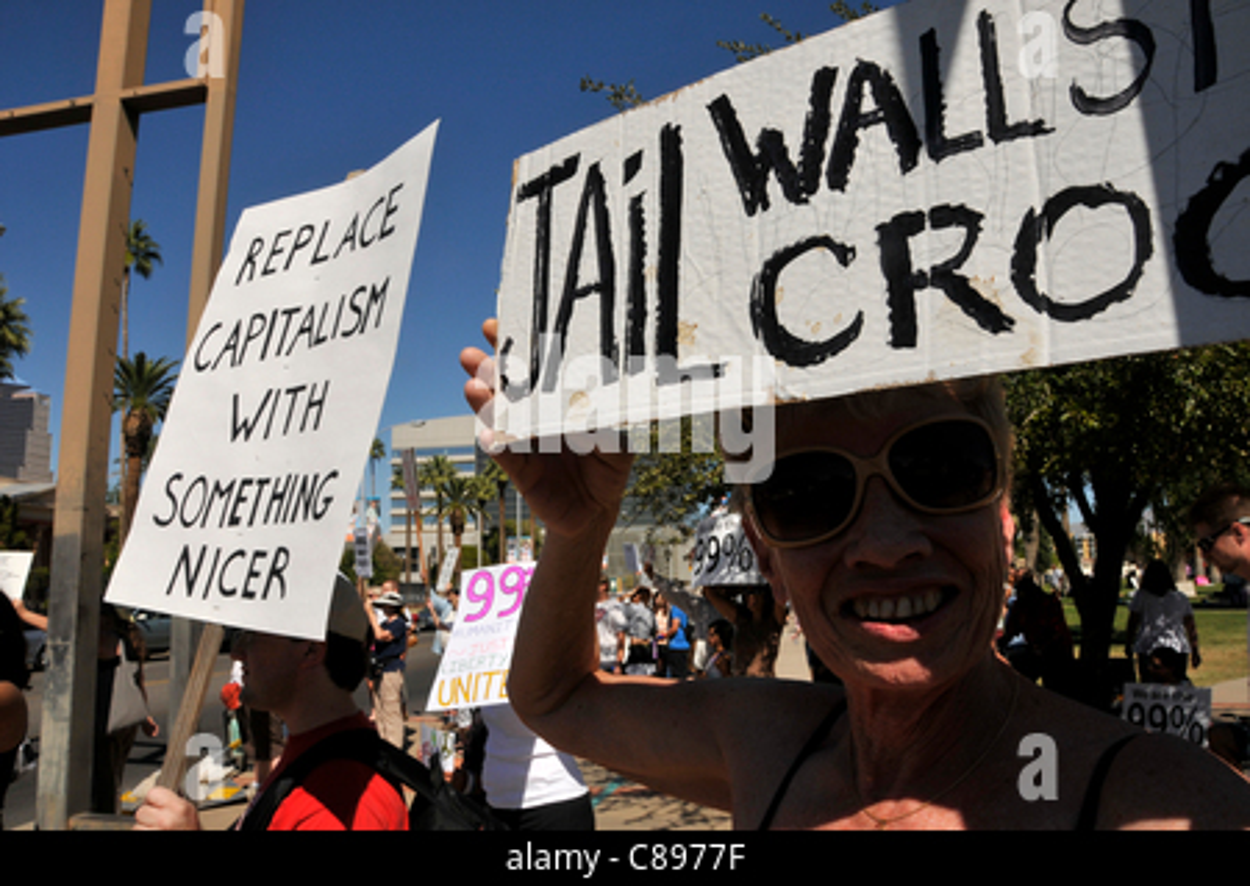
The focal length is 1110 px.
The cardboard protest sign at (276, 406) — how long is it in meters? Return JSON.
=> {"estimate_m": 0.7}
